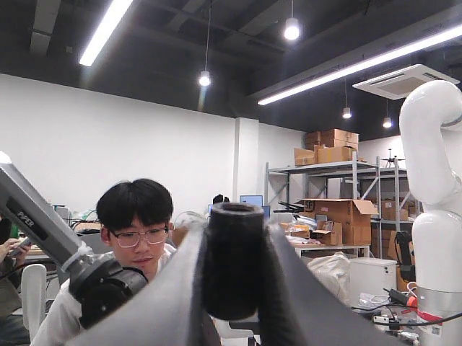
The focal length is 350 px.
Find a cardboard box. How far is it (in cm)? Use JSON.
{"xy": [304, 156], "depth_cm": 464.8}
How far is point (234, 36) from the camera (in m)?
4.080
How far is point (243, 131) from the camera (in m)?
4.773
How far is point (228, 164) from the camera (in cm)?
459.4
